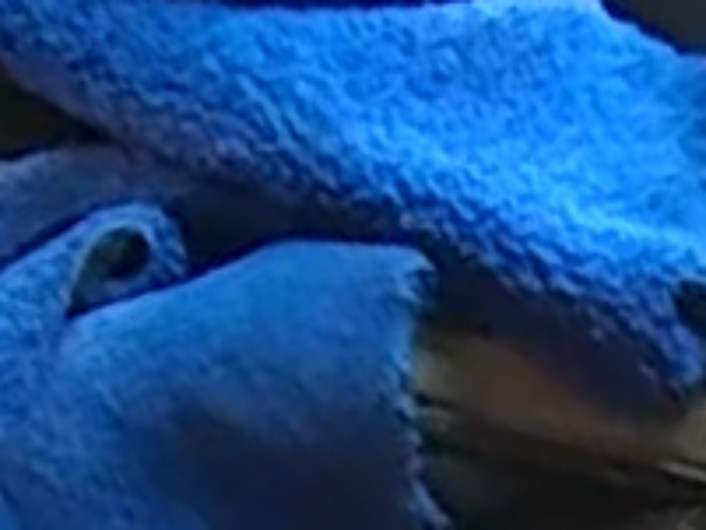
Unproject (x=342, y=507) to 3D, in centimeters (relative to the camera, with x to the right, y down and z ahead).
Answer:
(-0.2, 4.7, 42.6)

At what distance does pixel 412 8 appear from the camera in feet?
1.499

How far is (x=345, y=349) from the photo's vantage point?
416 mm

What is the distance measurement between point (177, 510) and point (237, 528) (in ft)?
0.041

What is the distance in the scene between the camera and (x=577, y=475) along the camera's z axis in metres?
0.440

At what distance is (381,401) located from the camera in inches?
16.33

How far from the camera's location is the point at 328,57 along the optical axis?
449mm

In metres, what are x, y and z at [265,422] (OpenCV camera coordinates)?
(-0.017, 0.030, 0.425)

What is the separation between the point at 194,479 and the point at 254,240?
51 millimetres

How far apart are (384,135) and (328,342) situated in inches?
1.78

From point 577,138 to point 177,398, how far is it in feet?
0.308

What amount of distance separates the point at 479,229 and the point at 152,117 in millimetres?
79

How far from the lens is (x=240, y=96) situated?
44.7cm

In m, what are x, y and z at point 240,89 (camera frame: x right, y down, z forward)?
(-0.023, -0.036, 0.447)

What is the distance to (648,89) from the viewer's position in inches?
17.94

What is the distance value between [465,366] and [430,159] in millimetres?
41

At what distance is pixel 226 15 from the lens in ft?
1.514

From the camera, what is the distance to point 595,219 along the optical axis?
16.68 inches
